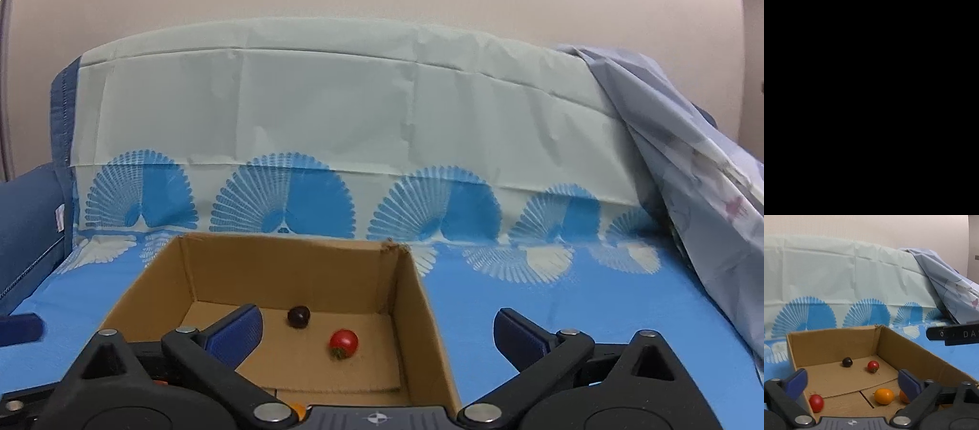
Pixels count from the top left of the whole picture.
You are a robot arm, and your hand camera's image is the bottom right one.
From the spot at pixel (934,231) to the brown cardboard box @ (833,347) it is 137.7 centimetres.
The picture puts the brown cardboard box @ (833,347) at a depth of 45.3 centimetres.
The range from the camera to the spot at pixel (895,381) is 41.8 centimetres.
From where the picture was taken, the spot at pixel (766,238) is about 50.2 centimetres away.
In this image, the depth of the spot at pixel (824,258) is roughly 65.4 centimetres.
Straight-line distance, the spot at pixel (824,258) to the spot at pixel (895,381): 55.5 centimetres.
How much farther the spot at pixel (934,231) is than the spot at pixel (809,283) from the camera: 63.6 centimetres.
